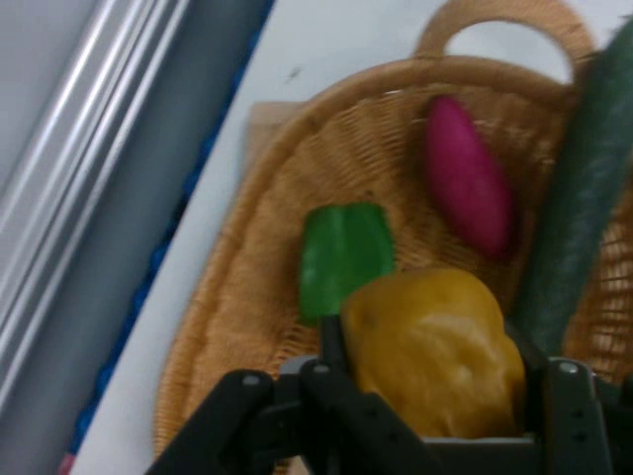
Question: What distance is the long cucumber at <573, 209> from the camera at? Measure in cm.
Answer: It's about 32.1 cm away.

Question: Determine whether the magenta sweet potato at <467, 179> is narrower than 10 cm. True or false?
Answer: True.

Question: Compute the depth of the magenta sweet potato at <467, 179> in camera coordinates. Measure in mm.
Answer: I'd say 379 mm.

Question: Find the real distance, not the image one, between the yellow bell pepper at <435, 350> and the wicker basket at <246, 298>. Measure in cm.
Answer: That's roughly 27.2 cm.

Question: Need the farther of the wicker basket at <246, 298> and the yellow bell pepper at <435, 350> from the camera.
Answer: The wicker basket, by depth.

